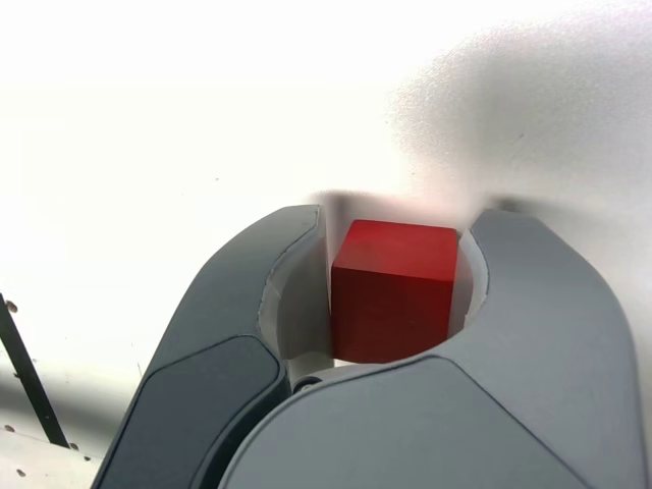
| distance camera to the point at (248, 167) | 165 millimeters |
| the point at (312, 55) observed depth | 139 millimeters |
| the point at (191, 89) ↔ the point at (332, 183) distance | 67 millimeters |
